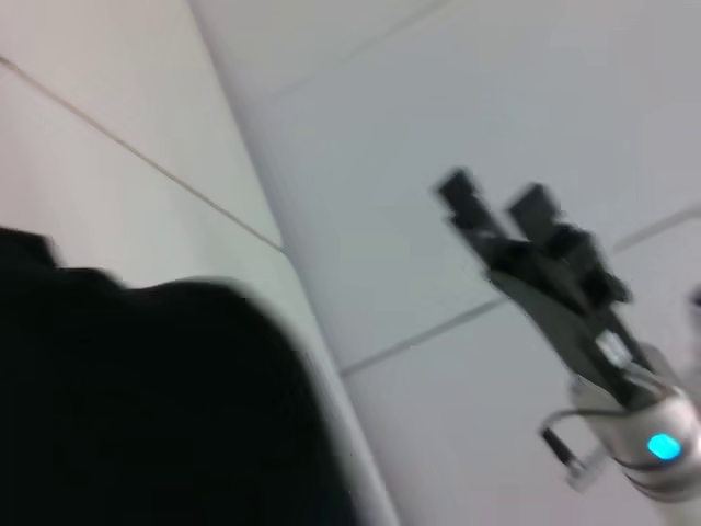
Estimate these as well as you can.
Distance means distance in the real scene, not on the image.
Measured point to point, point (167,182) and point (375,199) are 306 millimeters apart.
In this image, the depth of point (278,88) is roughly 845 millimeters.
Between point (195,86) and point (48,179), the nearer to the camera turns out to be point (48,179).
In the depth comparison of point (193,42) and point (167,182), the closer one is point (167,182).
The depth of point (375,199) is 801 millimeters.
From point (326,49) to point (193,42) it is 178 millimeters.
